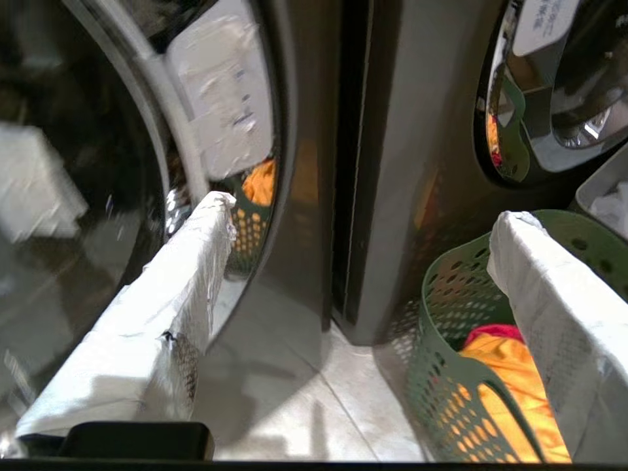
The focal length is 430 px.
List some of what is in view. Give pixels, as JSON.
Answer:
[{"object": "basket", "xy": [458, 338]}]

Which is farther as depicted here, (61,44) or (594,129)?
(594,129)

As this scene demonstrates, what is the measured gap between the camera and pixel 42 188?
210 mm

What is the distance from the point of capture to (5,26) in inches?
6.34

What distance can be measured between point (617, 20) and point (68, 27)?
0.584 m

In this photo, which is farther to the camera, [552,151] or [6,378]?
[552,151]

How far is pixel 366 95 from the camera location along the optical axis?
1.081 ft

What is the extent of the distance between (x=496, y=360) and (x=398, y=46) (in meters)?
0.416

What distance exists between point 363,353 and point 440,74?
53.2 cm

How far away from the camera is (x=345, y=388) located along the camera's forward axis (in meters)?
0.711

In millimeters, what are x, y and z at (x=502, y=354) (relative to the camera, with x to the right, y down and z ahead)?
(242, 154, 537)

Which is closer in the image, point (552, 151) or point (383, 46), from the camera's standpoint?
point (383, 46)

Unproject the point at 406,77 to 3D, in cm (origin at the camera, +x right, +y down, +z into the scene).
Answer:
(7.0, -11.9, 31.9)

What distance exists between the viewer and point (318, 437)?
66.5 cm

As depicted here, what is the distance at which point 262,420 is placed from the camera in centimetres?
66.9

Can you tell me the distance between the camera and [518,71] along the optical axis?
369 mm

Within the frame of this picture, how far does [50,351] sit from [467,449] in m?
0.414

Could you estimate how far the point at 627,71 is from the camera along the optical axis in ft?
1.857
